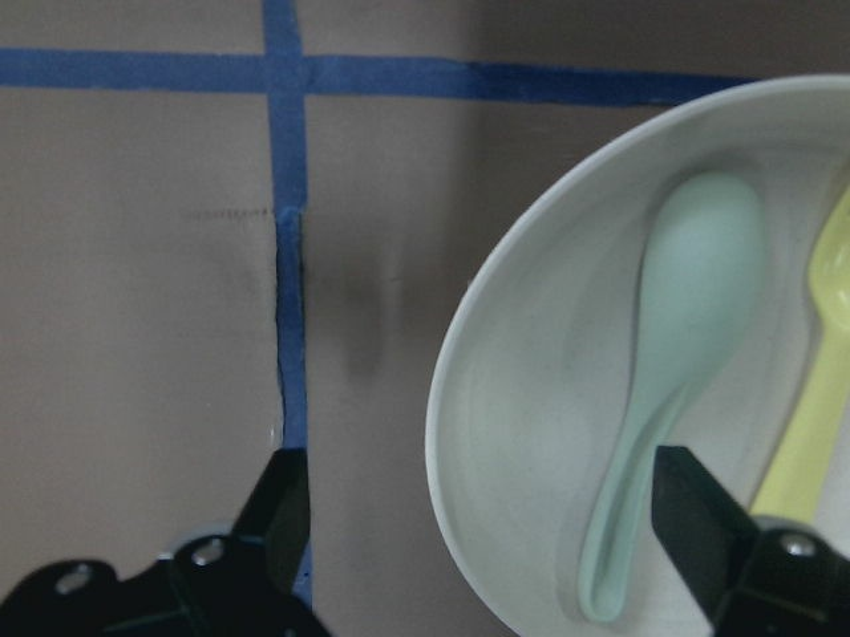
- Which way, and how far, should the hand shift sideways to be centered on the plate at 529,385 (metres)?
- 0.018 m to the right to line up with the plate at 529,385.
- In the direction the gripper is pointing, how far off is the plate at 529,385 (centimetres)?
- About 4.8 cm.
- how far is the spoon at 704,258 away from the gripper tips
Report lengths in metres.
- I estimate 0.087 m.
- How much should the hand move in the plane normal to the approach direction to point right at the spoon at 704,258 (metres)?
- In the gripper frame, pointing the fingers straight at the spoon at 704,258 calls for a shift of 0.064 m to the right and 0.050 m up.
